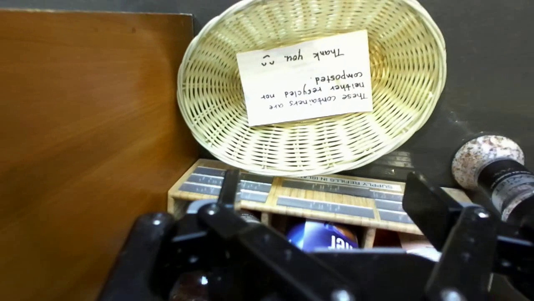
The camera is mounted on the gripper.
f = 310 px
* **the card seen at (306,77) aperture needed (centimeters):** 7.5
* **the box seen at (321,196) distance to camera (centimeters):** 29.9
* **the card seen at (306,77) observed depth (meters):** 0.305
